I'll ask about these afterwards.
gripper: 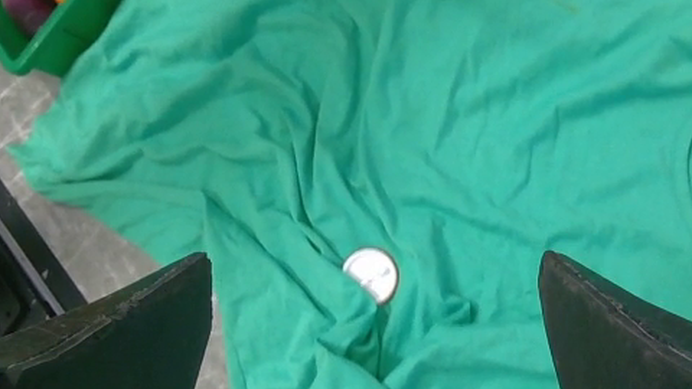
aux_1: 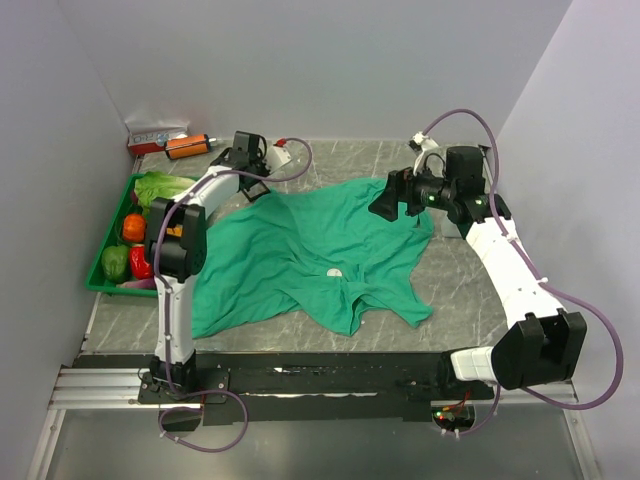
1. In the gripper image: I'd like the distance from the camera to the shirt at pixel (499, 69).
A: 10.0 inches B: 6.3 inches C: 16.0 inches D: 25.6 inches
C: 16.0 inches
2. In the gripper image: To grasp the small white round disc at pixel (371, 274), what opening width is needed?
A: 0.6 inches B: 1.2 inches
B: 1.2 inches
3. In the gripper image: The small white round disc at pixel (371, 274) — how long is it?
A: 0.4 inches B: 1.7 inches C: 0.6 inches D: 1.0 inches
B: 1.7 inches
